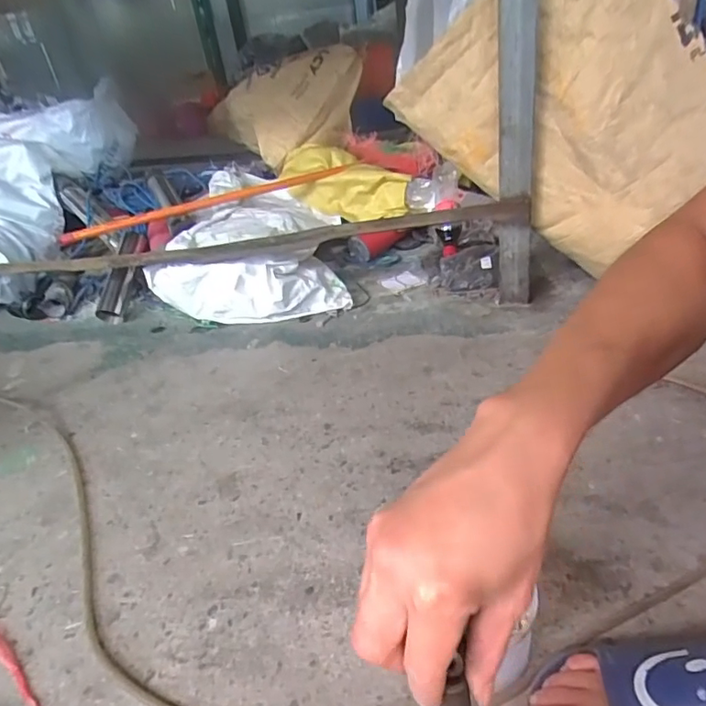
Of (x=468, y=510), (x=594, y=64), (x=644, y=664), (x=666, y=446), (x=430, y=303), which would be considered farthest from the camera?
(x=430, y=303)

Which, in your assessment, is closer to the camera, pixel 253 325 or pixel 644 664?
pixel 644 664

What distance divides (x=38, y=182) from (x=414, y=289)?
1.08 metres

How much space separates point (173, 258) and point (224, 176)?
0.56m

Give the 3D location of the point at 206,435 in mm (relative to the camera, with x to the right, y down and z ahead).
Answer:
(-236, 133, 851)

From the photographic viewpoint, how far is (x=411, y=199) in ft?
4.49

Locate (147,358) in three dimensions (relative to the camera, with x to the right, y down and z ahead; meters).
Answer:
(-0.434, 0.011, 1.112)

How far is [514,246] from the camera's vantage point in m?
1.01

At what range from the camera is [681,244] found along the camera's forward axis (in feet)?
1.14

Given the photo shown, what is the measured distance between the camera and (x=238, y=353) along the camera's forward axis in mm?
1068

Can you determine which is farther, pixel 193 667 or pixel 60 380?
pixel 60 380

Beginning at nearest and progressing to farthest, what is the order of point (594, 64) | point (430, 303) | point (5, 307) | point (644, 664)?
point (644, 664) < point (594, 64) < point (430, 303) < point (5, 307)

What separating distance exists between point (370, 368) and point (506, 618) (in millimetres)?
689

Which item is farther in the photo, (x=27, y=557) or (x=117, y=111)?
(x=117, y=111)

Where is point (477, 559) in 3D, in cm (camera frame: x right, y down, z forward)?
(5.5, 9.2, 23.2)

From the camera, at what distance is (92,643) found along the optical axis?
0.57 meters

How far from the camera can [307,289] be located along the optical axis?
113.6cm

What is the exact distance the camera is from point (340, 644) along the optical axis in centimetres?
52.1

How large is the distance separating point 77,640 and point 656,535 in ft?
2.11

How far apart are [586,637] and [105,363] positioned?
3.299 feet

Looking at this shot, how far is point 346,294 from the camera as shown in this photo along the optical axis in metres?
1.18

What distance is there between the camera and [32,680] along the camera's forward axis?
54.1 cm

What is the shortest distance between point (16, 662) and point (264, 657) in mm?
273
